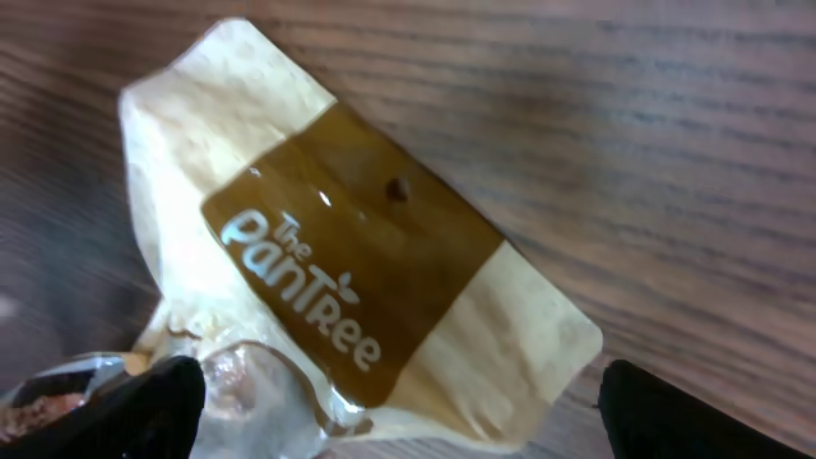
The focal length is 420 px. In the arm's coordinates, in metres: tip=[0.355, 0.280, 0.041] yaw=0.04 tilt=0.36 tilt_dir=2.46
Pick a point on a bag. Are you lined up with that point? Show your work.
Bag: pixel (357, 281)
Going straight down, the gripper lands at: (434, 322)
Gap right in the image ≈ -0.021 m
Gap up in the image ≈ 0.014 m
Image right, in the arm's axes = (cos(yaw), sin(yaw)) = (cos(0.04), sin(0.04)) = (0.999, 0.040)
Image up, in the arm's axes = (-sin(yaw), cos(yaw)) = (-0.040, 0.999)
Move = gap right * image right + gap up * image up = -0.021 * (0.999, 0.040) + 0.014 * (-0.040, 0.999) = (-0.022, 0.013) m
Target = tip + move = (0.355, 0.280) + (-0.022, 0.013) = (0.333, 0.293) m
Length of the move = sqrt((-0.022)^2 + 0.013^2) = 0.026 m
Lined up (within 0.02 m)? 0.026 >= 0.02, so no
